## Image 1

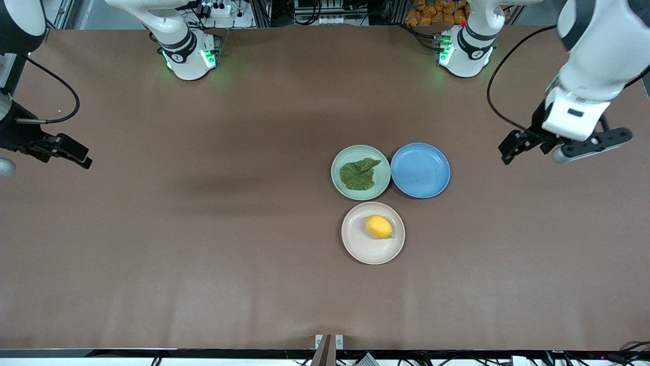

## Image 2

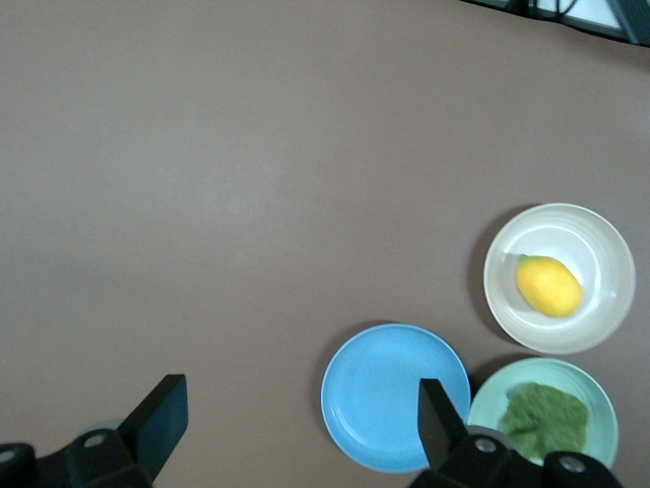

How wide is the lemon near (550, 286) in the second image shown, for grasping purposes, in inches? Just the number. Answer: 2.5
